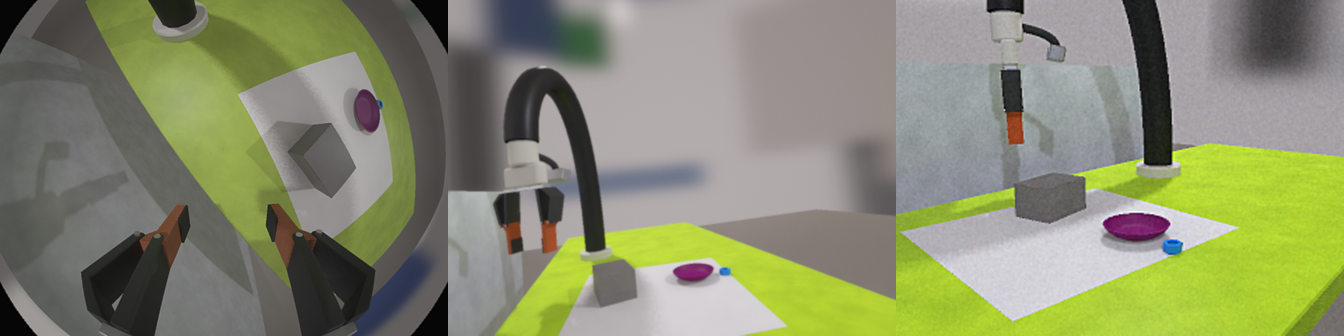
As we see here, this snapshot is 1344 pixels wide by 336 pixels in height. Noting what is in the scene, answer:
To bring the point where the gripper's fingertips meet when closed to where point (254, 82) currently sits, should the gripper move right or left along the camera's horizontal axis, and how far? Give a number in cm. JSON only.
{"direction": "right", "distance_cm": 4.0}

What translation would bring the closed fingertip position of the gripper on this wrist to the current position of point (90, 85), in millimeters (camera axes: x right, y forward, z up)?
(-476, 215, 336)

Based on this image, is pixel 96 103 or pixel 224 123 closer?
pixel 224 123

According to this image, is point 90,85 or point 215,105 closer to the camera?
point 215,105

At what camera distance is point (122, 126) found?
453mm

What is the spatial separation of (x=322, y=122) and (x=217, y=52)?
19.3cm

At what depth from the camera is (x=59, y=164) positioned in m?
0.168

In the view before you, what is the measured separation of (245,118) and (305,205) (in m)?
0.169

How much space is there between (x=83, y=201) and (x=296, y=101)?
1.272 ft

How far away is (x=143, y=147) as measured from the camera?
523 millimetres

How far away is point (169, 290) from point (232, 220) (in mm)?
205

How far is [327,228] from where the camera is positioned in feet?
0.791

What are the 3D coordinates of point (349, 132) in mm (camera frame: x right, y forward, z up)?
(218, 207, 62)

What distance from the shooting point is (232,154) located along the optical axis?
0.215 m

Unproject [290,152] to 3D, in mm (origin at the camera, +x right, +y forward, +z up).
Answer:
(92, 204, 21)

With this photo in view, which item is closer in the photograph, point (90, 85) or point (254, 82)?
point (254, 82)

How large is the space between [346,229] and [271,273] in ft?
3.792

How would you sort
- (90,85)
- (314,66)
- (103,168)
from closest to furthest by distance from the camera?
(314,66) < (103,168) < (90,85)

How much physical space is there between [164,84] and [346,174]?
0.291m

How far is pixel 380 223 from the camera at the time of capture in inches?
9.75

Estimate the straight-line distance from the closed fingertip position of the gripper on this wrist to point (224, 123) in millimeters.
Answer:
126

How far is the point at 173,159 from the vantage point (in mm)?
732

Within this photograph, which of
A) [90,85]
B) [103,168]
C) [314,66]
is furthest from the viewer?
[90,85]

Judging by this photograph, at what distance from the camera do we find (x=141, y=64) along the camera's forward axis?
18.7 centimetres

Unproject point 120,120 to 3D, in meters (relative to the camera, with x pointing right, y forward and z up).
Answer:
(-0.373, 0.456, 0.169)

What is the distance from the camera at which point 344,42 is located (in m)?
0.171
